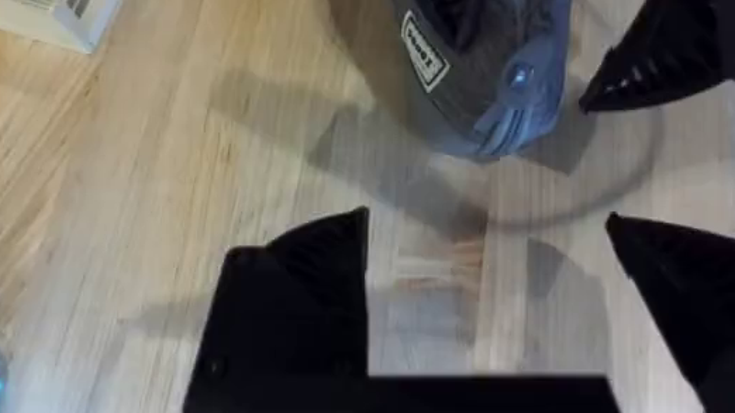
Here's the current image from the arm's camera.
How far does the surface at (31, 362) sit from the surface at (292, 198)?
15.0cm.
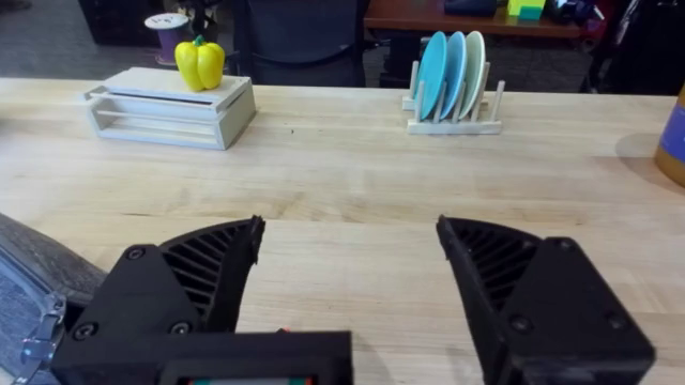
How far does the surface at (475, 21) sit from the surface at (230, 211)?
129.4cm.
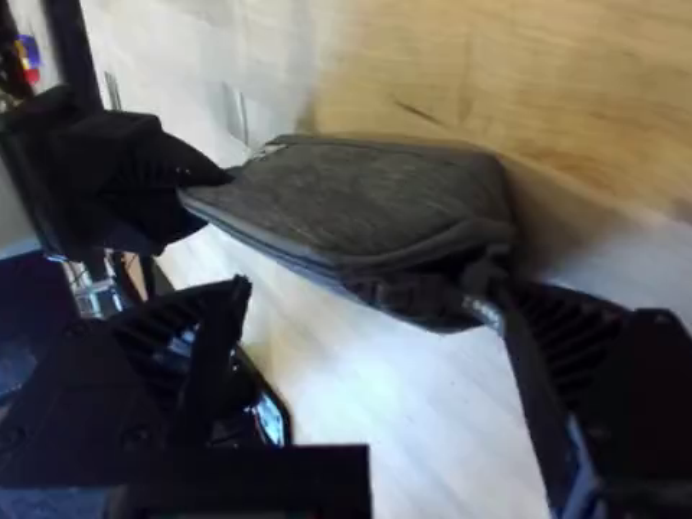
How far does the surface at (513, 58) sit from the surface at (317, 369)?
34.0cm.
